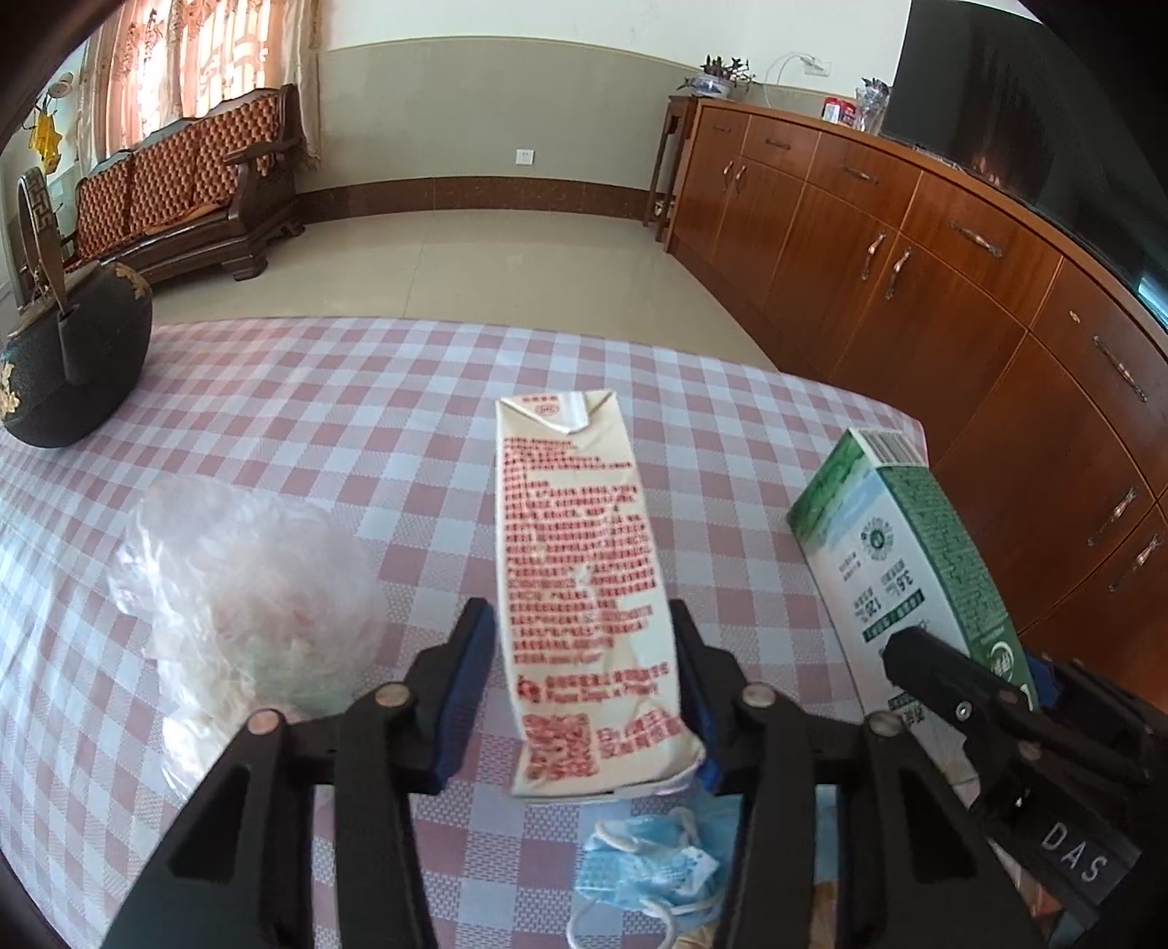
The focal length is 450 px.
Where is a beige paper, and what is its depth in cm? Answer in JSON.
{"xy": [585, 631], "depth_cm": 9.1}
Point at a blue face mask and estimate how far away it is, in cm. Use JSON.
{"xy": [655, 864], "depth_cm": 7.2}
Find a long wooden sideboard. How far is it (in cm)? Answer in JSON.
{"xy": [874, 268], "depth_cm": 74.2}
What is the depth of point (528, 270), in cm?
143.5
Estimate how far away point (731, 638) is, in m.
0.140
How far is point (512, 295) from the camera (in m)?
1.283
